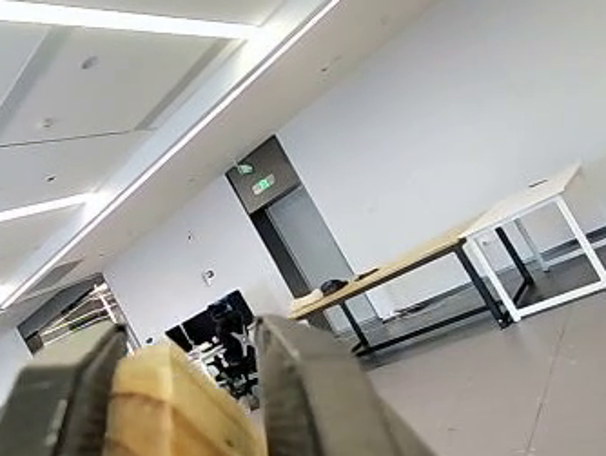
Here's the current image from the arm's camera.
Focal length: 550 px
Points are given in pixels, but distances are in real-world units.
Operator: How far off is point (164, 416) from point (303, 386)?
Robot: 2.1 centimetres
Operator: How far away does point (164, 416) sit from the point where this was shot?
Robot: 7.5 centimetres
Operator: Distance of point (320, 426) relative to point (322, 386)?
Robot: 0.7 centimetres
